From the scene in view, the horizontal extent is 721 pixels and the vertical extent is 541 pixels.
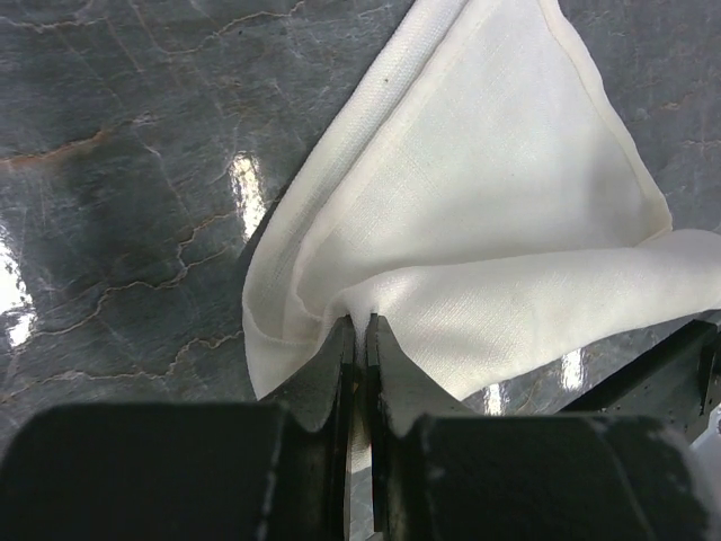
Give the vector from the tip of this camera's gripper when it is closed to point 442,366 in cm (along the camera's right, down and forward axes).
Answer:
(3.1, 1.8, 2.2)

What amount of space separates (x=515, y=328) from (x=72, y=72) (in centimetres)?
16.9

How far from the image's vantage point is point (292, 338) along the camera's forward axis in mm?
151

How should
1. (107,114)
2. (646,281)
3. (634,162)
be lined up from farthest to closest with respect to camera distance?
(634,162)
(646,281)
(107,114)

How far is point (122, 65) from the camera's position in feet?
0.36

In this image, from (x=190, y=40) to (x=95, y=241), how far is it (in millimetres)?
59

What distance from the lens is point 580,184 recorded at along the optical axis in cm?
22.4

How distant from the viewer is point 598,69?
21.1cm

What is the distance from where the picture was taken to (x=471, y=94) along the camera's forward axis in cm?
17.2

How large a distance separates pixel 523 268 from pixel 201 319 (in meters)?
0.13

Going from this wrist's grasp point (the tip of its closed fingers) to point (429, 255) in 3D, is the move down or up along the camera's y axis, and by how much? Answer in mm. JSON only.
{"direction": "up", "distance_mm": 25}

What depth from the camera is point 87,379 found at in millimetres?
122

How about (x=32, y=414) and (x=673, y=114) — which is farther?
(x=673, y=114)

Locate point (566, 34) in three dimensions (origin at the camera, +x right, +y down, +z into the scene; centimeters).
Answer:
(8.6, -10.3, 19.0)

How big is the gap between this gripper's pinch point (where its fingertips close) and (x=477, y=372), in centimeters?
5.8

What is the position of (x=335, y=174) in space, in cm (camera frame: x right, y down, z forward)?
(-1.1, -3.3, 14.7)

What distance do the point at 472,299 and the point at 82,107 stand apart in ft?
0.46

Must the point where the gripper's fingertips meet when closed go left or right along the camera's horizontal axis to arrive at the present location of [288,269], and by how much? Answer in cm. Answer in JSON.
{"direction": "left", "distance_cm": 2.4}

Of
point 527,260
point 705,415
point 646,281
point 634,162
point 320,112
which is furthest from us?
point 705,415

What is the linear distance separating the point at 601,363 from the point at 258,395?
0.751 ft

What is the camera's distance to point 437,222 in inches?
7.04

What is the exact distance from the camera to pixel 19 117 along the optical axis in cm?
10.2

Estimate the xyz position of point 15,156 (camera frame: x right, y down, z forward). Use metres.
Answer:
(-0.083, -0.027, 0.103)

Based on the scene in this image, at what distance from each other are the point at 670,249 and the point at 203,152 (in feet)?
0.78

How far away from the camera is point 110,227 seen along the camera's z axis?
117mm

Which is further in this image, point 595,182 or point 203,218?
point 595,182

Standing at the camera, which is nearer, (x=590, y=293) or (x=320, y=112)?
(x=320, y=112)
